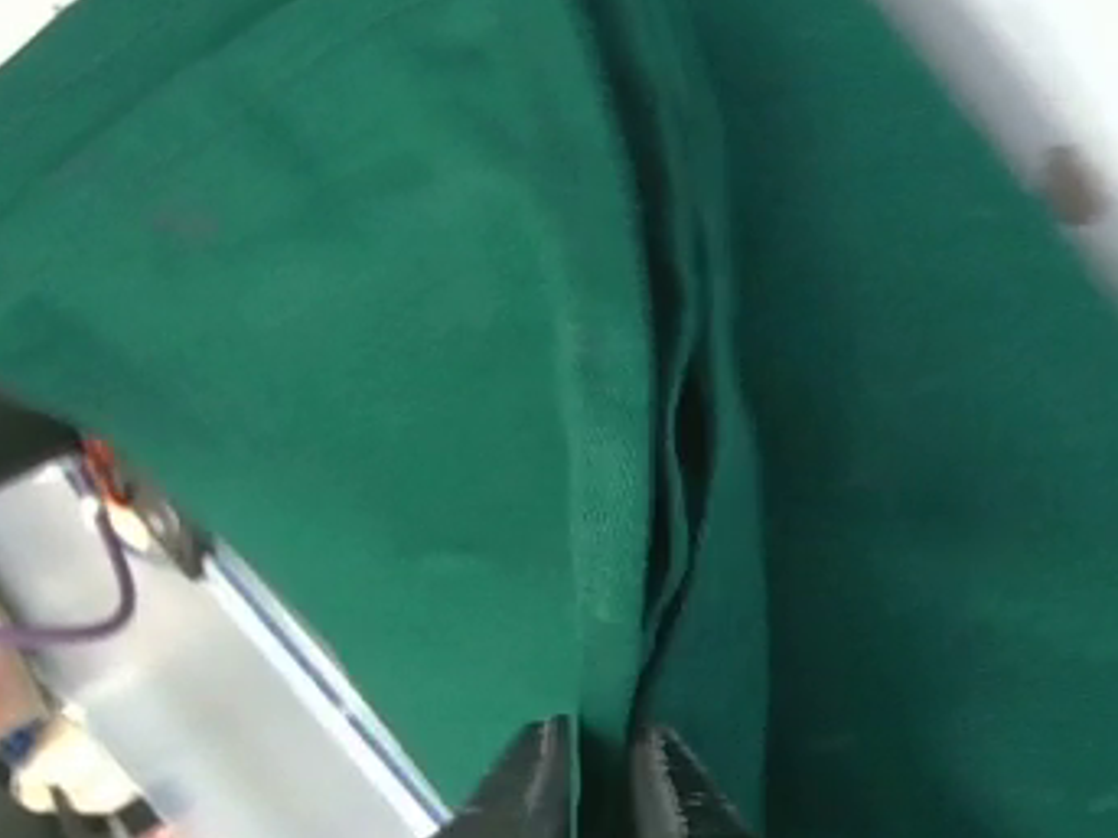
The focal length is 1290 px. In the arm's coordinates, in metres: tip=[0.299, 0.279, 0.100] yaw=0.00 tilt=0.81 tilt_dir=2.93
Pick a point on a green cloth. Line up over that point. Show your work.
Green cloth: pixel (464, 194)
Spot straight below the gripper: (723, 654)
Gap right in the picture ~ -0.048 m
Gap up in the picture ~ 0.044 m
Picture right, in the arm's axes = (cos(yaw), sin(yaw)) = (cos(0.00), sin(0.00)) = (1.000, 0.000)
Picture up, in the arm's axes = (-sin(yaw), cos(yaw)) = (0.000, 1.000)
Move = gap right * picture right + gap up * picture up = -0.048 * (1.000, 0.000) + 0.044 * (0.000, 1.000) = (-0.048, 0.044) m
Target = tip + move = (0.299, 0.279) + (-0.048, 0.044) = (0.251, 0.323) m
Distance to move = sqrt((-0.048)**2 + 0.044**2) = 0.065 m
Lined up before moving (within 0.02 m)? 0.065 >= 0.02, so no
